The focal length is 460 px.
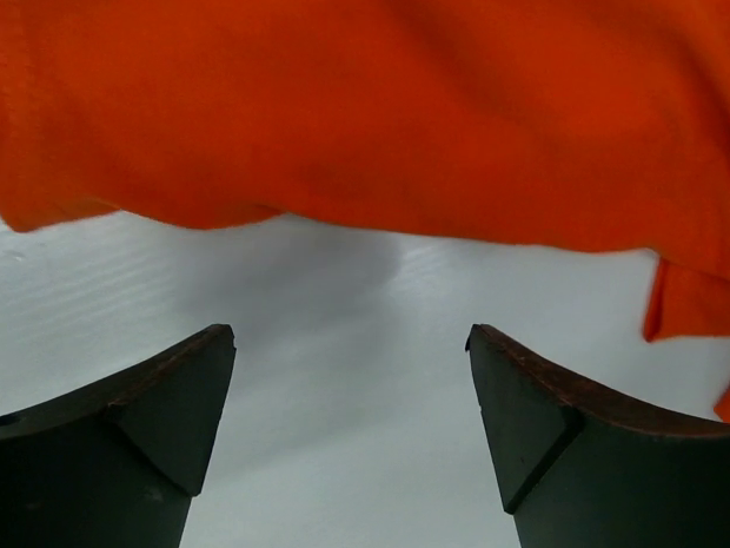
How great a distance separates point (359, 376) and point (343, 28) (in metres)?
0.132

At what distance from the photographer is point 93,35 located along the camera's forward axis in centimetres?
13.5

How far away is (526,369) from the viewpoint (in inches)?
3.98

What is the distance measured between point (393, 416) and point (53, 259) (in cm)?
14.7

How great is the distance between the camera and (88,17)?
5.27 inches

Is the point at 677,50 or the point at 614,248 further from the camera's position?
the point at 614,248

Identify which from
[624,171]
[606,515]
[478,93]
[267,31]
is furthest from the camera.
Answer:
[624,171]

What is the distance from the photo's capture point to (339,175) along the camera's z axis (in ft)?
0.537

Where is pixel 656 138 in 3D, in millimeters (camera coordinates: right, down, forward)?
(115, -53, 180)

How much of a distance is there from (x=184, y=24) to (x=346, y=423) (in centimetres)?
16.2

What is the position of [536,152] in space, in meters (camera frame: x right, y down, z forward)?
(0.065, -0.046, 0.175)

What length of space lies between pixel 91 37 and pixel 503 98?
0.133 meters

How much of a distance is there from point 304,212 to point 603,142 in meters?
0.117

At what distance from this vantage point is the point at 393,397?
0.672 ft

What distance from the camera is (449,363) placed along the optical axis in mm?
206

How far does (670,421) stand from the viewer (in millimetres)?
69

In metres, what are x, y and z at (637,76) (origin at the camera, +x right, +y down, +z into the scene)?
(0.103, -0.075, 0.172)

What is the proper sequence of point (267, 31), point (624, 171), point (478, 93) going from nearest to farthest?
1. point (267, 31)
2. point (478, 93)
3. point (624, 171)

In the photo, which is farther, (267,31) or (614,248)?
(614,248)

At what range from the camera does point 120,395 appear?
8.8cm

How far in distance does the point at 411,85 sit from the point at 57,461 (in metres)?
0.144

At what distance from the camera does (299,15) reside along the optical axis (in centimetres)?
14.2

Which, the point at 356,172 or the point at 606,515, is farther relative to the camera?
the point at 356,172
